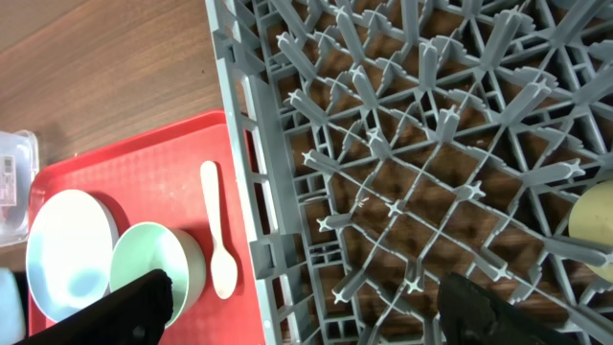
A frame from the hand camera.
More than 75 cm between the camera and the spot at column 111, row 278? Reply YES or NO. NO.
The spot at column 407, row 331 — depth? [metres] Roughly 0.286 m.
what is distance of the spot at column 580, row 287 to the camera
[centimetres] It's roughly 24.0 cm from the lens.
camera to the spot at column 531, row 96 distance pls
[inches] 7.9 in, roughly.
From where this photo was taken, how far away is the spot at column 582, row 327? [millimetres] That's 221 mm.
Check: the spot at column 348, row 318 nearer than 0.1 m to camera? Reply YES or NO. NO.
